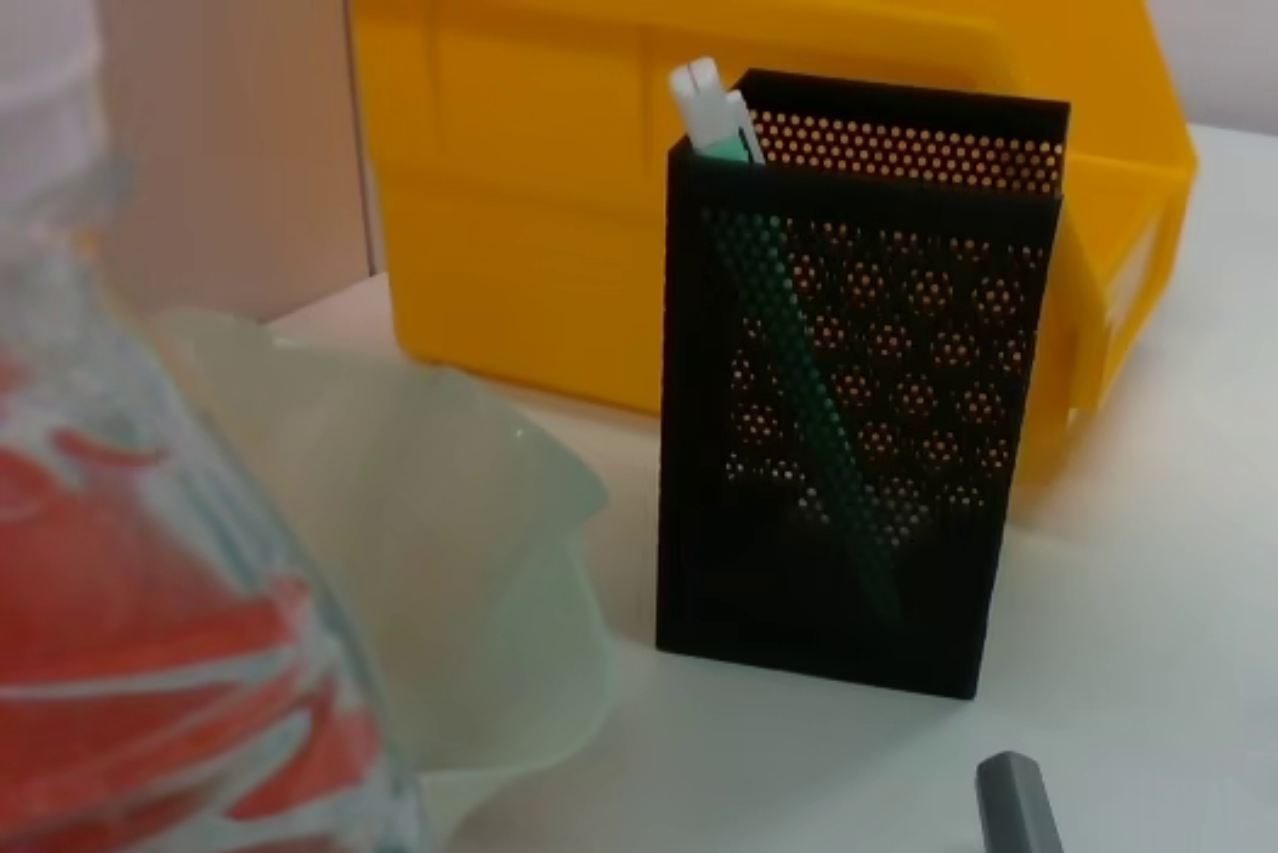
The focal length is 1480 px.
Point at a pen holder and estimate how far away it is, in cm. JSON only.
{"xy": [856, 280], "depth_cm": 27.6}
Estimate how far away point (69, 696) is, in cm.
8.2
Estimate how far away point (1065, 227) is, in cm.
33.2
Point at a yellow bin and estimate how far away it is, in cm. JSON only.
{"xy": [521, 115], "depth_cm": 38.7}
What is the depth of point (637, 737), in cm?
30.2
